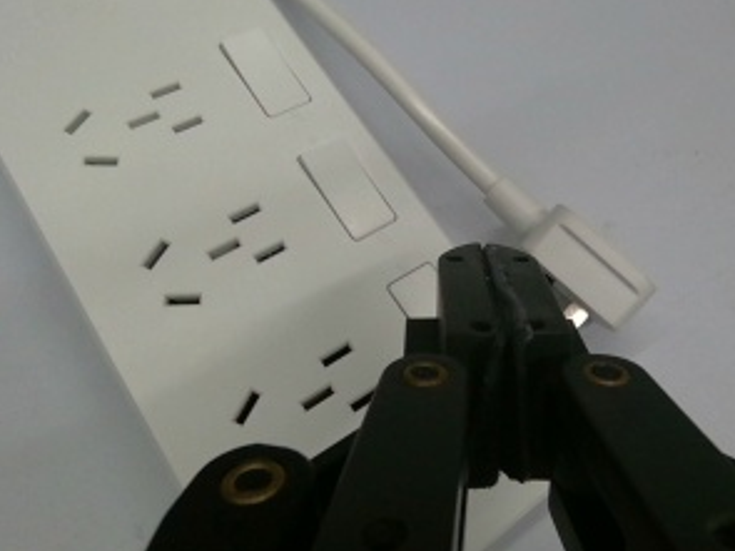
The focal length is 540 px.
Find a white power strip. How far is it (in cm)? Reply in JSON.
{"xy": [185, 198], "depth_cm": 13.7}
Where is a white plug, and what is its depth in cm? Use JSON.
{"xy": [591, 265], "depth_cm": 14.1}
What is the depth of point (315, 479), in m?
0.061
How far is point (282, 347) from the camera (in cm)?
12.8
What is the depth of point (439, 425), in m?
0.064
